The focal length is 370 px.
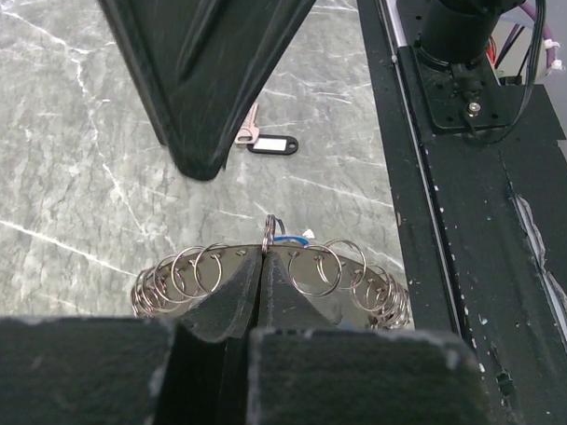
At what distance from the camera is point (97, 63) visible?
412 millimetres

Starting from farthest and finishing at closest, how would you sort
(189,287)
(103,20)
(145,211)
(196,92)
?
(103,20) > (145,211) > (189,287) > (196,92)

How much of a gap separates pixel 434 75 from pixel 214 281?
31.1cm

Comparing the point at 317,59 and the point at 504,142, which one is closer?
the point at 504,142

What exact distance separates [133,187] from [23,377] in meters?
0.33

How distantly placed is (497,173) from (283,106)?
0.20 m

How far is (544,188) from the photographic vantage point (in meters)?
0.30

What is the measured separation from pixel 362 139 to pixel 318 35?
150 mm

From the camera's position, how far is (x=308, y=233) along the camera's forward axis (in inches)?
11.86

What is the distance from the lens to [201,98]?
113 millimetres

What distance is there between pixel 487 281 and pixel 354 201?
0.12 meters

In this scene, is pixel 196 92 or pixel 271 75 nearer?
pixel 196 92

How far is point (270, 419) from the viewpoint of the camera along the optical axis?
2.8 centimetres

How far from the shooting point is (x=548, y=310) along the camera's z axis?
0.26 m

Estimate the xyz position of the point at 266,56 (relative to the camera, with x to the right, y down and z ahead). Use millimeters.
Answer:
(-5, -49, 114)

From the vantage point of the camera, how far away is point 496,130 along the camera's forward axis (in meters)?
0.33

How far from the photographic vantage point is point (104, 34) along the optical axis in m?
0.43

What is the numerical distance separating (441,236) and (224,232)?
17.9cm

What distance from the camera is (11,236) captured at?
12.55 inches

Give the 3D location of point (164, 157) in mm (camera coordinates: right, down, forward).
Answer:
(-113, -53, 346)

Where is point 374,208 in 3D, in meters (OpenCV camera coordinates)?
(0.076, -0.003, 0.308)

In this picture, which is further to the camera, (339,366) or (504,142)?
(504,142)

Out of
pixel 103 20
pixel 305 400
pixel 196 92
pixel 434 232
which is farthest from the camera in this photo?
pixel 103 20
